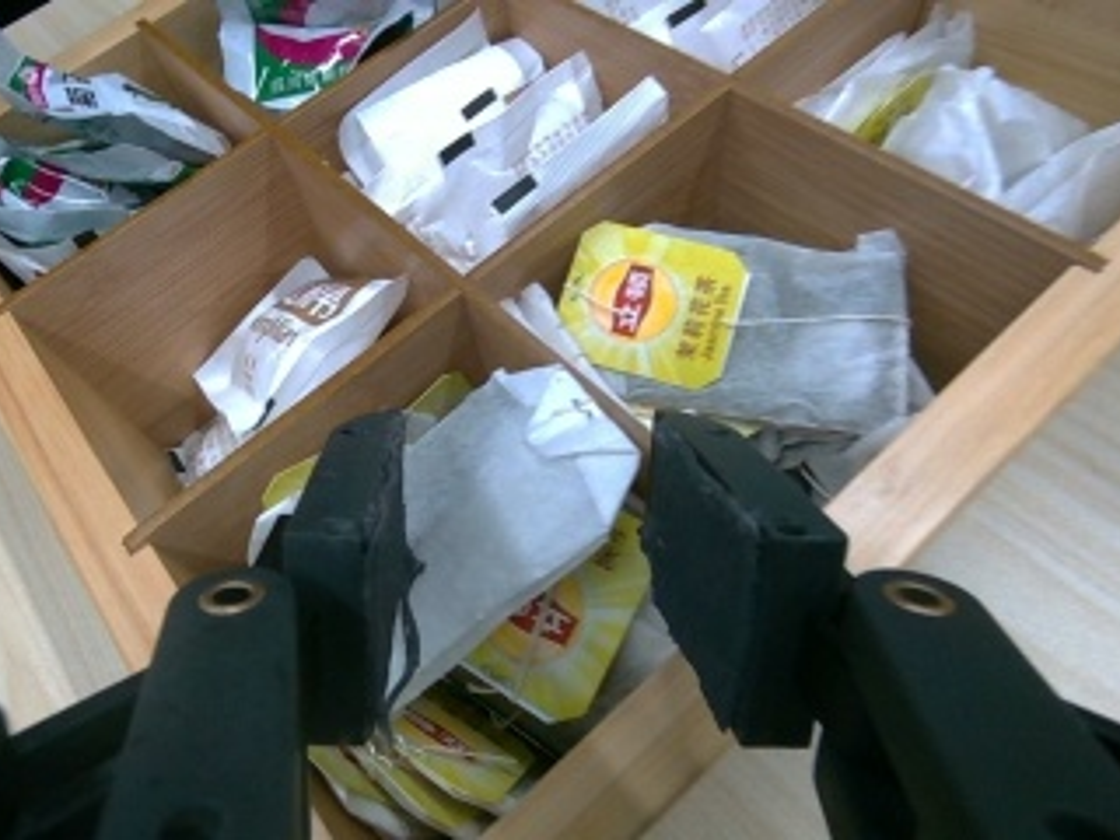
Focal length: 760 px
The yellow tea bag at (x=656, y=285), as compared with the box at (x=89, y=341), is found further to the right in the image.
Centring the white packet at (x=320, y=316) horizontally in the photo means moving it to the right.
